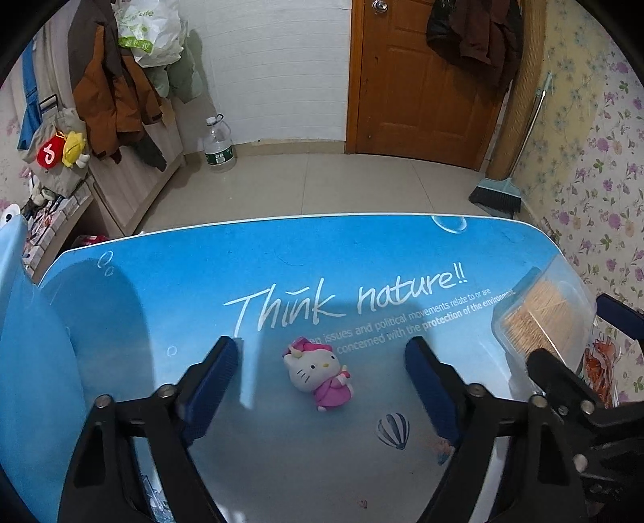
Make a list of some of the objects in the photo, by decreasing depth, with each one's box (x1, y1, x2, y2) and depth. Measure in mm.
1. clear plastic water bottle: [203, 114, 236, 172], 1152 mm
2. brown wooden door: [356, 0, 502, 170], 1035 mm
3. broom: [469, 72, 551, 218], 981 mm
4. Hello Kitty figurine: [283, 338, 353, 412], 98 mm

